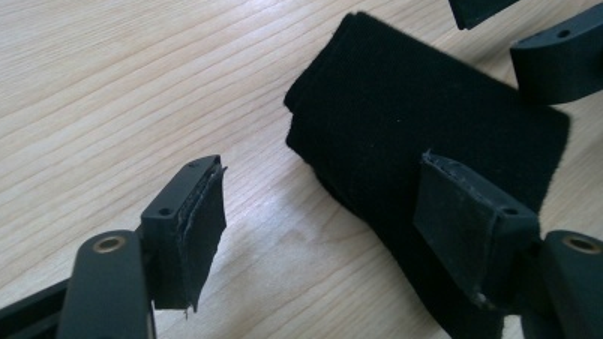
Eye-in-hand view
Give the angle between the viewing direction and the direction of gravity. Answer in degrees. 24
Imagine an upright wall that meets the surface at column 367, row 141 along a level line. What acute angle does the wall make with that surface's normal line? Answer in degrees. 15
